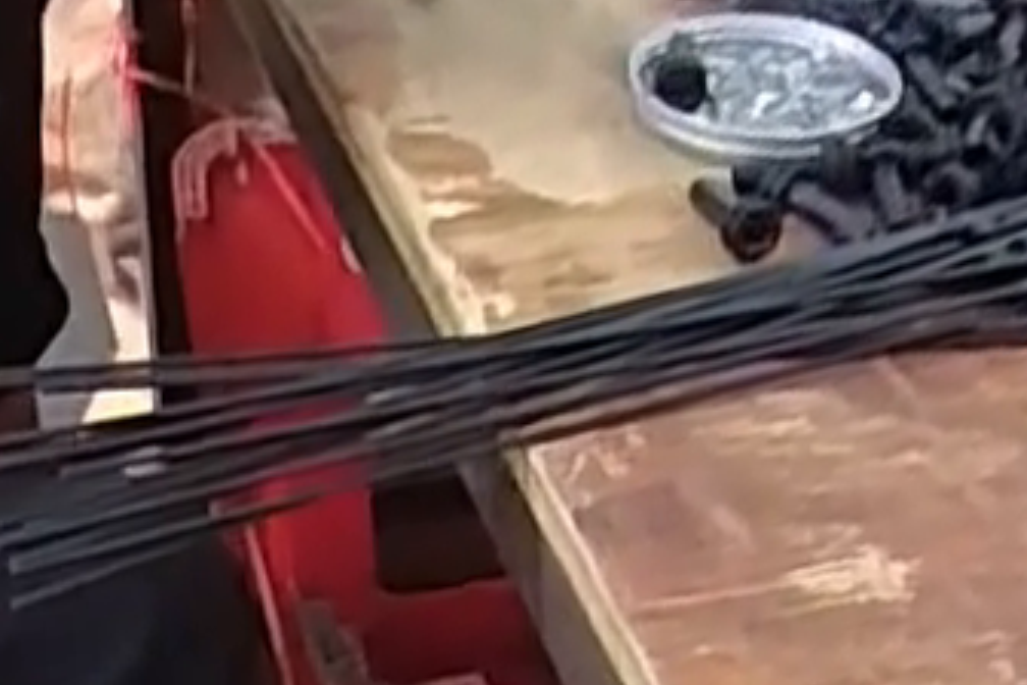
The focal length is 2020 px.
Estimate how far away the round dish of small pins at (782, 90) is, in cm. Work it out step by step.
Endpoints: (628, 88), (902, 88)
Real size ≈ 9.5 cm
Size in the image = 902 - 628 = 274 px
Depth = focal length * real size / size in the image = 2020 * 9.5 / 274 = 70.0 cm
